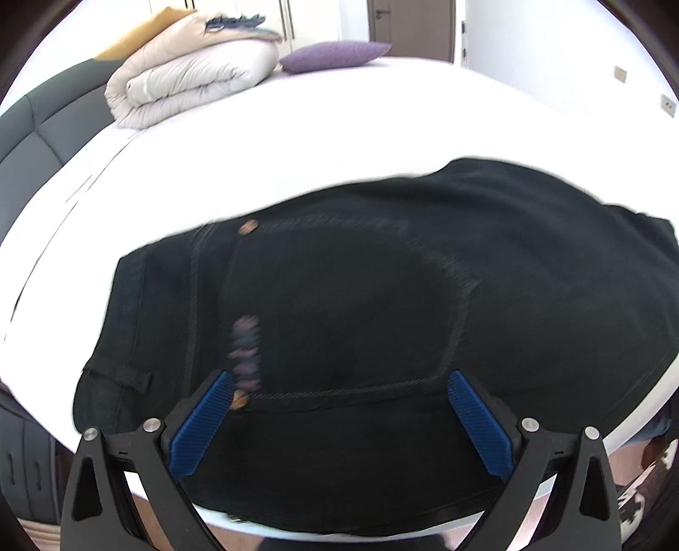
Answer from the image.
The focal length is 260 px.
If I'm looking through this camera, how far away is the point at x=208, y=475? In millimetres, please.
106 millimetres
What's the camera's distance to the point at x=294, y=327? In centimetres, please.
14.5 centimetres
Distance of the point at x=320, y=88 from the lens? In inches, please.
20.5 inches
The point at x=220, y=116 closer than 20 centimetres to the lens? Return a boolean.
false
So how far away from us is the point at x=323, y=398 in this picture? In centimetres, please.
12.8 centimetres
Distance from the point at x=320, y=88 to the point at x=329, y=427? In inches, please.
28.5 inches
